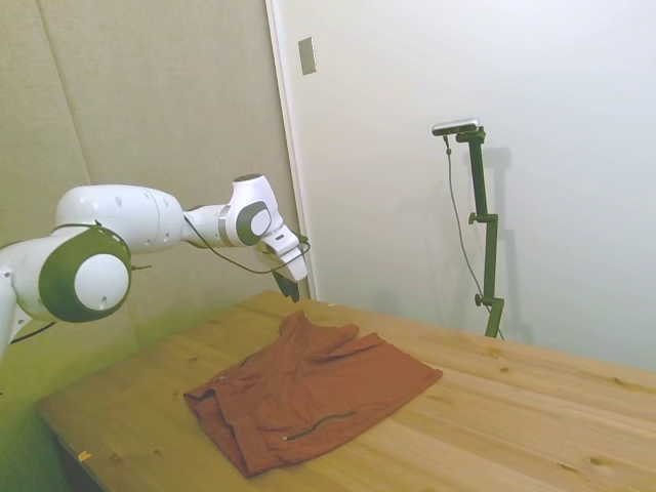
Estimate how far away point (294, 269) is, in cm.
92.6
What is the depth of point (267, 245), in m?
0.926
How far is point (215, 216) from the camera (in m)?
0.846
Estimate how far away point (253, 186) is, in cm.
87.2
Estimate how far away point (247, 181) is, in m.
0.871
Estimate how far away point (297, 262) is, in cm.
92.8
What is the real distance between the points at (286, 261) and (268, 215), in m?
0.116
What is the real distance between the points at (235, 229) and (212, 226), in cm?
5.9
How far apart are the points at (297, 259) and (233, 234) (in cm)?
17.1
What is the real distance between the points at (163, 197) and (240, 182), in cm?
25.7
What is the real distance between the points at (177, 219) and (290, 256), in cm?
32.3
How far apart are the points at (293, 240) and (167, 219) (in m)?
0.345
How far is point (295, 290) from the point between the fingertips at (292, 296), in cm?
4.2
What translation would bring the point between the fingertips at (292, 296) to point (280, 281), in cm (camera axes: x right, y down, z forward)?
-3.1, -4.3, -1.7
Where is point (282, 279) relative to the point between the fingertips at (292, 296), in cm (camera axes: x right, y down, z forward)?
-2.5, -4.8, -1.7
